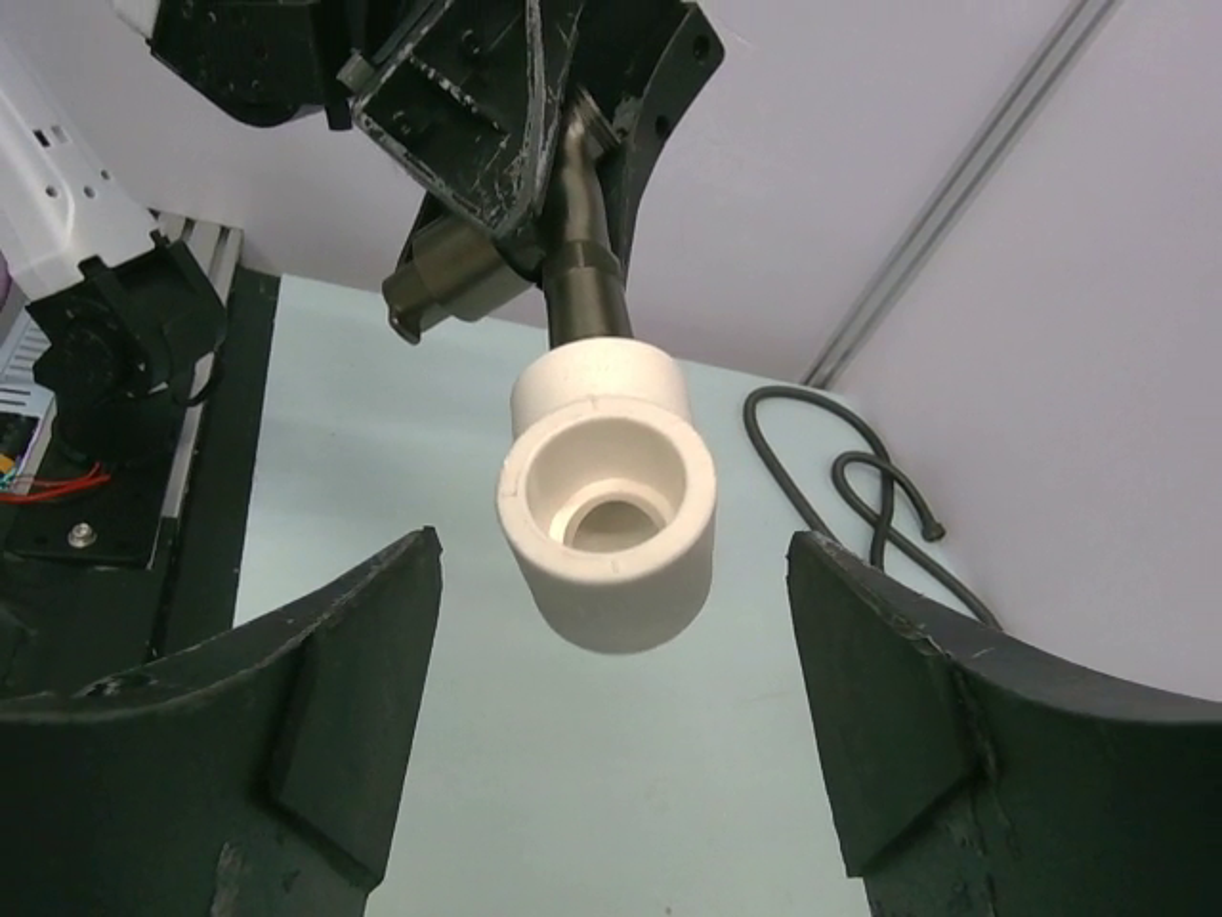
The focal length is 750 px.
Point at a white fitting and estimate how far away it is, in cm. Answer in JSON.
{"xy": [608, 476], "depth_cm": 13.0}
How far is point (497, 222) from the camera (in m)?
0.171
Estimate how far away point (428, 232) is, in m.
0.204
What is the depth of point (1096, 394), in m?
0.691
